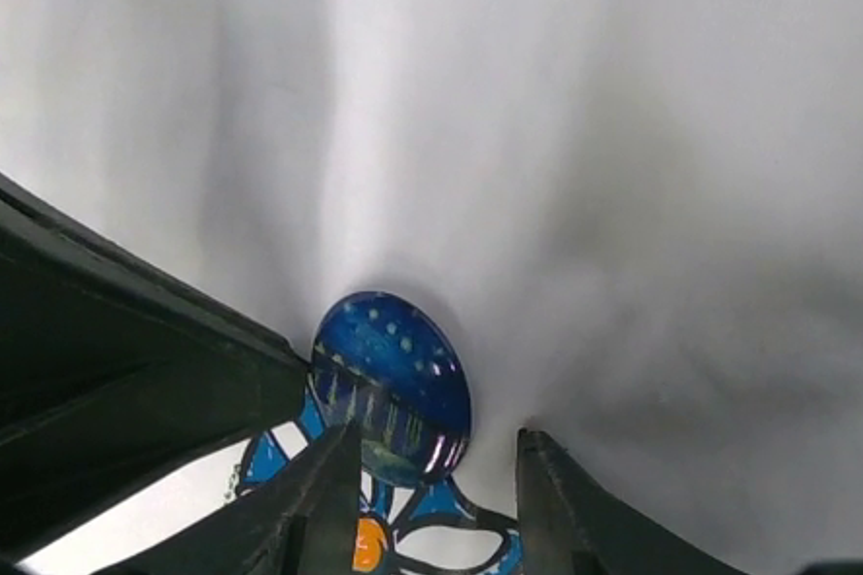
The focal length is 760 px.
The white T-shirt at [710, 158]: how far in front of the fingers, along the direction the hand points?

0.6 inches.

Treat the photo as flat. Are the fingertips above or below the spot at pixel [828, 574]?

Above.

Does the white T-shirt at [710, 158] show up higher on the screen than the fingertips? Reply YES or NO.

YES.

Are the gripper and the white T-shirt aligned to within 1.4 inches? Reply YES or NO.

NO.

